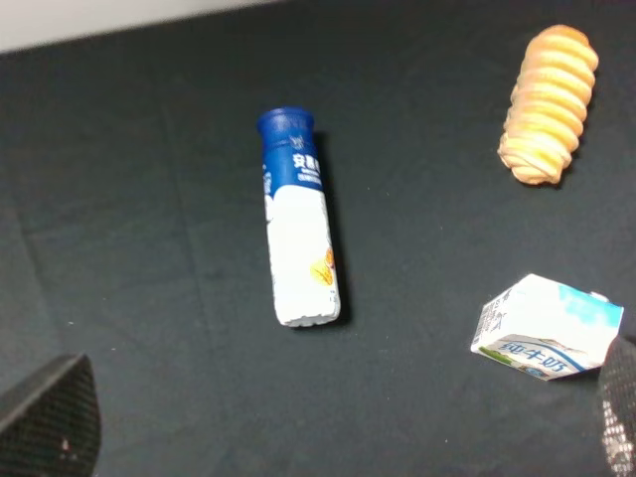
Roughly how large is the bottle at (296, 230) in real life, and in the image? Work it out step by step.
Real span ≈ 17.9 cm
Opposite edges: (279, 109), (310, 325)
Span in pixels = √((310 - 279)² + (325 - 109)²) = 218 px
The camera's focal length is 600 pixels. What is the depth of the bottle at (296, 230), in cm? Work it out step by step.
Distance = focal length · real span / span in pixels = 600 · 17.9 / 218 = 49.3 cm
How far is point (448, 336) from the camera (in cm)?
49.5
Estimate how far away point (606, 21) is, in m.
0.59
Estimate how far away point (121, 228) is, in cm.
51.9
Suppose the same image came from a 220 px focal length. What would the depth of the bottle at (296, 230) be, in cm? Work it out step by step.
Distance = focal length · real span / span in pixels = 220 · 17.9 / 218 = 18.1 cm
